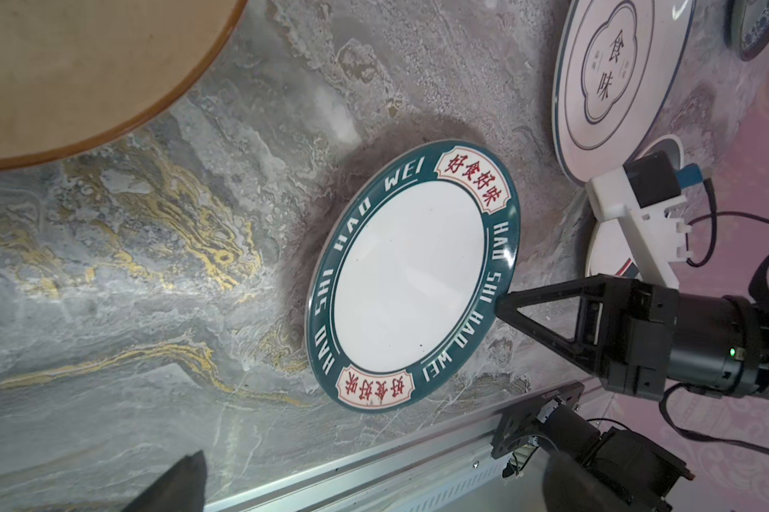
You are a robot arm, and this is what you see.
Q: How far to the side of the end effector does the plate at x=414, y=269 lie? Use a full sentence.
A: The sideways correction needed to align the end effector with the plate at x=414, y=269 is 30 mm to the right.
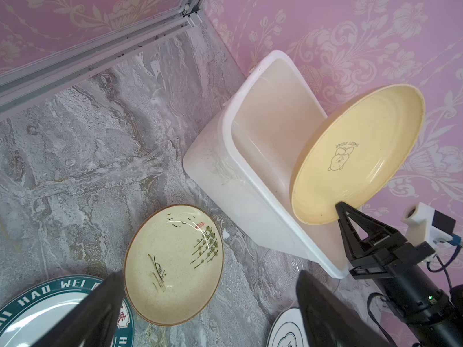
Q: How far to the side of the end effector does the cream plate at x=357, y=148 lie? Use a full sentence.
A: The sideways correction needed to align the end effector with the cream plate at x=357, y=148 is 218 mm to the right.
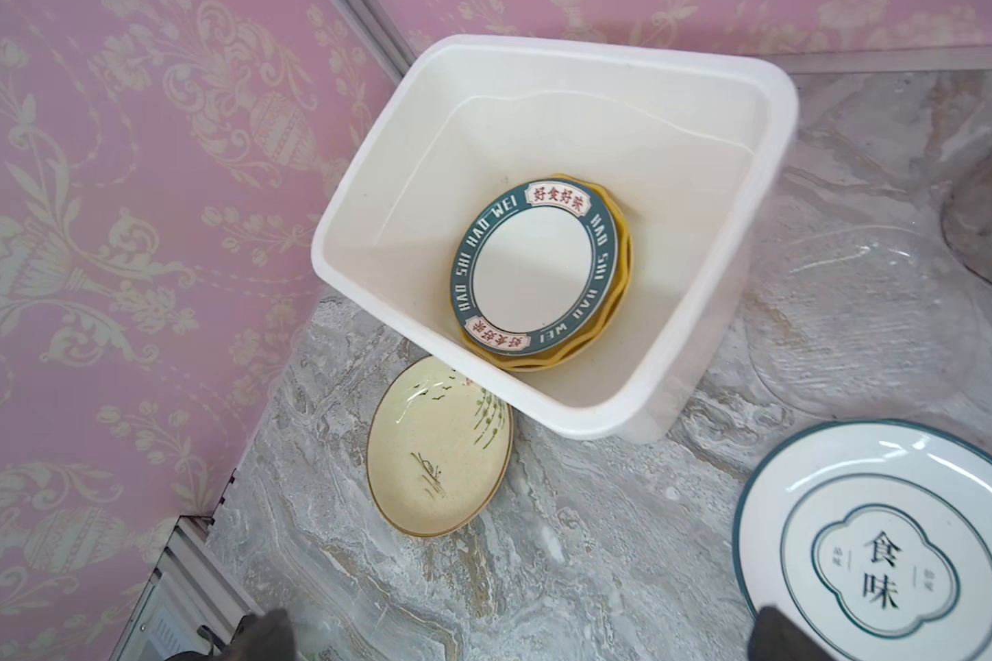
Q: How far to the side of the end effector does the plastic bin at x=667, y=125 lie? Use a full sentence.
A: The sideways correction needed to align the end effector with the plastic bin at x=667, y=125 is 113 mm to the right.
